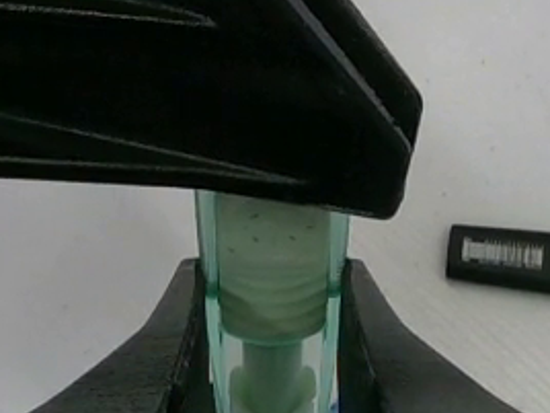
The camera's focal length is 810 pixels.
distance from camera to pixel 481,124: 36.6 centimeters
distance camera to pixel 150,111: 11.2 centimeters
pixel 464,87 observed depth: 37.3 centimeters
pixel 378,266 camera depth: 35.1 centimeters
pixel 290,282 minus pixel 239,95 depth: 2.6 centimeters
